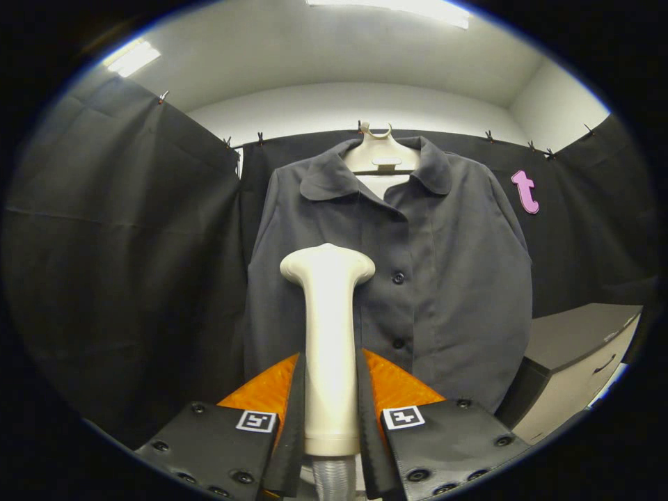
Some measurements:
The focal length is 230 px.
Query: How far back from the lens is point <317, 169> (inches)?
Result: 14.3
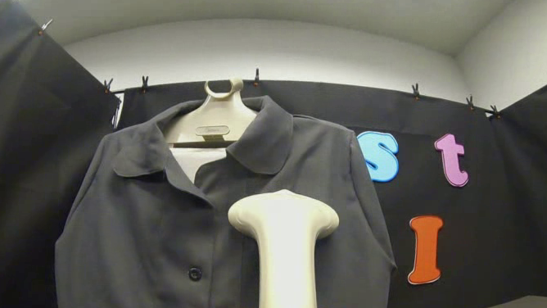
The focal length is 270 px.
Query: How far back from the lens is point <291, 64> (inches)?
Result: 76.6
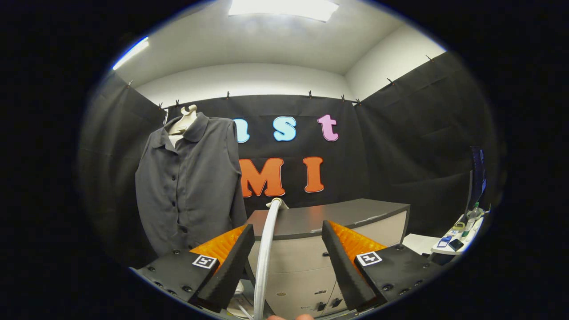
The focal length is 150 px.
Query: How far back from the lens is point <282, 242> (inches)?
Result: 12.6
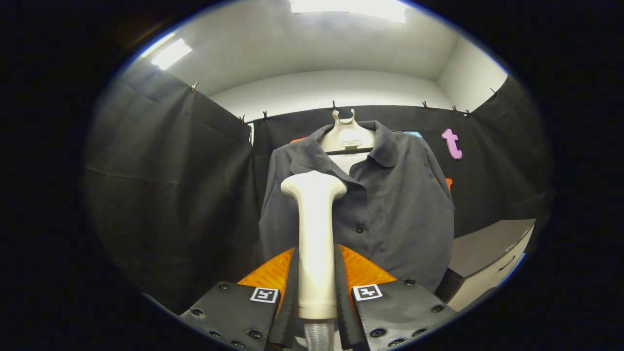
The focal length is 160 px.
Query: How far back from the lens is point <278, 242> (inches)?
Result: 12.3
